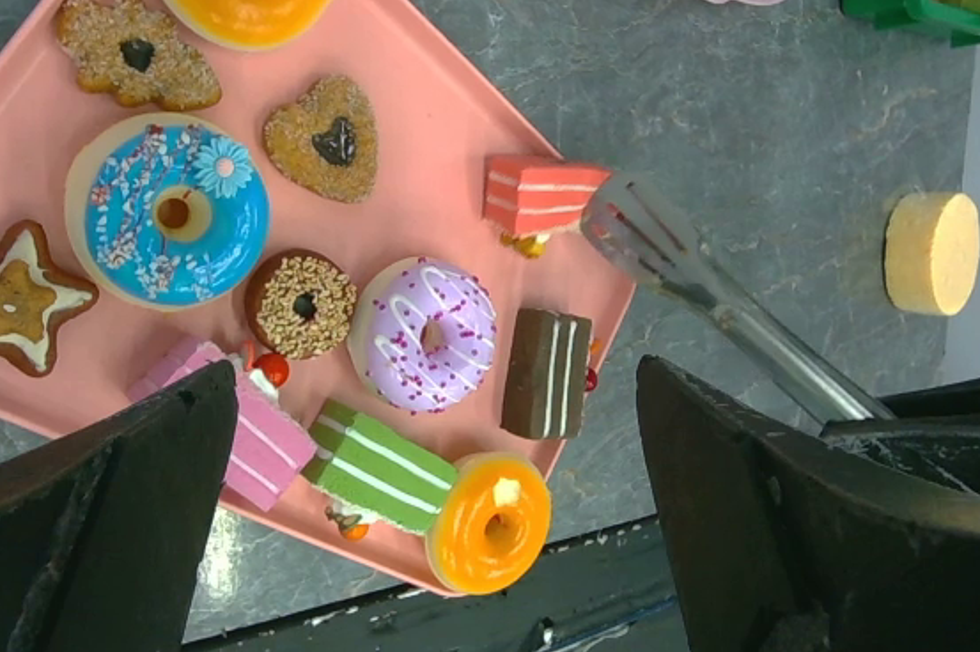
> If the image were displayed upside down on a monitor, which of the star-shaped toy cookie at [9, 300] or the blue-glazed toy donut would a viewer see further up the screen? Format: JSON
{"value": "the star-shaped toy cookie"}
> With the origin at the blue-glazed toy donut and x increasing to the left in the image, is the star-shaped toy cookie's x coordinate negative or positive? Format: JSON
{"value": "positive"}
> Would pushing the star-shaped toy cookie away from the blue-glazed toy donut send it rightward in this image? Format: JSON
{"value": "no"}
